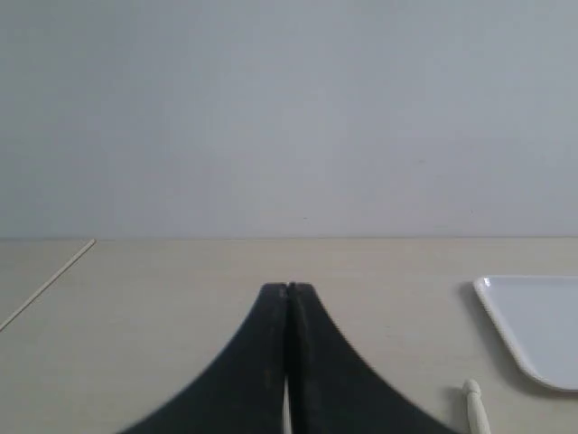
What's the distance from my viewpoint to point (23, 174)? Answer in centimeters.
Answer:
69.3 centimeters
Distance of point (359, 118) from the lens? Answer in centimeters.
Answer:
62.7 centimeters
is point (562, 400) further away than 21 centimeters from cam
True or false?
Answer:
true
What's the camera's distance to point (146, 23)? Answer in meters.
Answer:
0.588 meters
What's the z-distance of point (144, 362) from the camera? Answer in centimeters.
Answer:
45.2 centimeters
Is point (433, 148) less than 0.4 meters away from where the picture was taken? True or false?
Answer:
false
